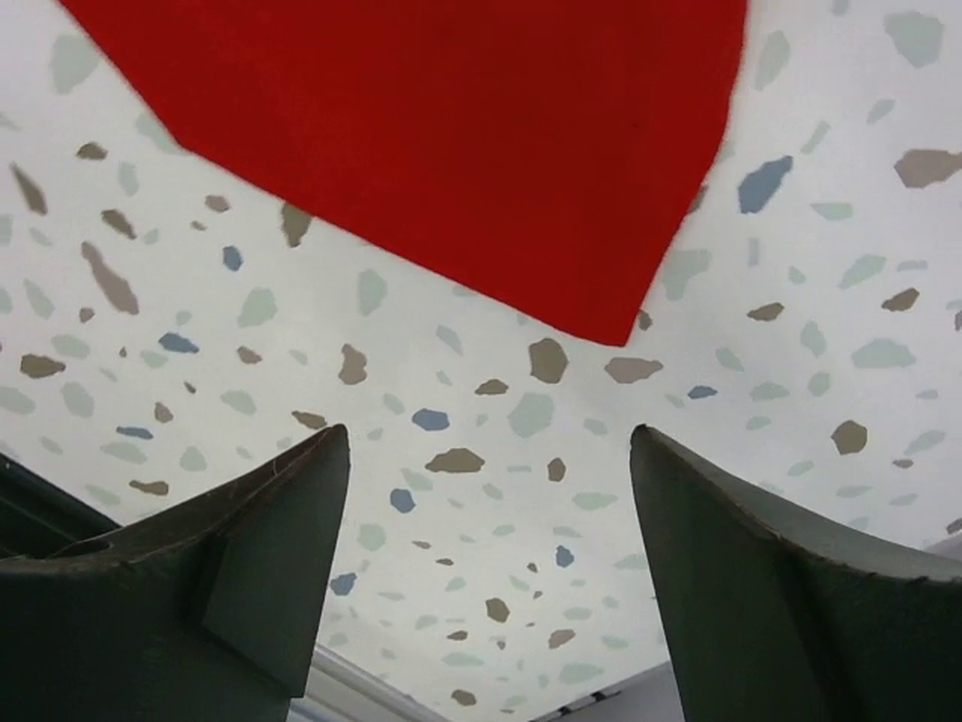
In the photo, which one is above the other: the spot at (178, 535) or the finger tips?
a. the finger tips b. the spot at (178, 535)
a
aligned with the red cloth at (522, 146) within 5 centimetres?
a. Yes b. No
a
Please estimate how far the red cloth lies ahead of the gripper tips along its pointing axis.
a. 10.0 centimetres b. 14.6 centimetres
a
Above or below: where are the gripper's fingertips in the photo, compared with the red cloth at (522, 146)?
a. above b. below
b
